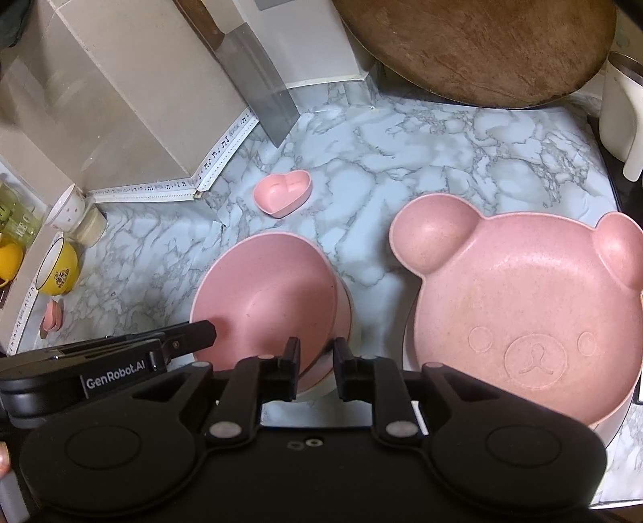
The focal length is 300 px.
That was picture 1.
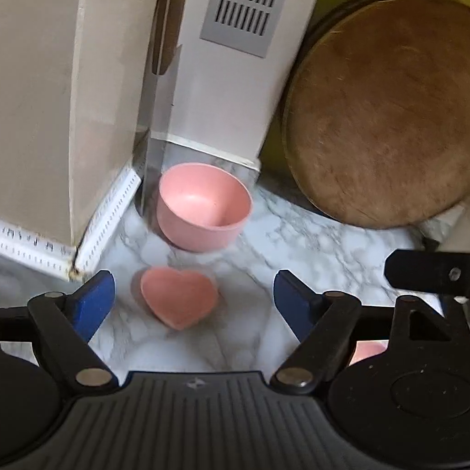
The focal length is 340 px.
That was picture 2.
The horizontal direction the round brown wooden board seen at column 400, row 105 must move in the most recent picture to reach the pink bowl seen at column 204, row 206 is left.
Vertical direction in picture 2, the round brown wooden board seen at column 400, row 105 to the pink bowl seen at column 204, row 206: down.
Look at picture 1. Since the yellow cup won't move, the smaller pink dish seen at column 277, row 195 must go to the left in the image to meet it.
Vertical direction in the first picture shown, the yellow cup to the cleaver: up.
